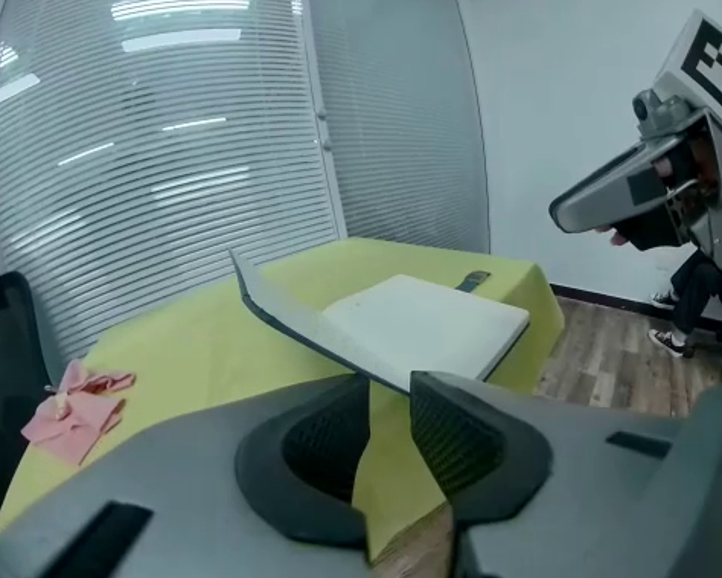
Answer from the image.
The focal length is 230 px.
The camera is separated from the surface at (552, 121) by 31.4 in.
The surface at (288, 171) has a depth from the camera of 24.6 in.
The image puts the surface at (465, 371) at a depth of 6.4 in.
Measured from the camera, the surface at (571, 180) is 34.5 in away.
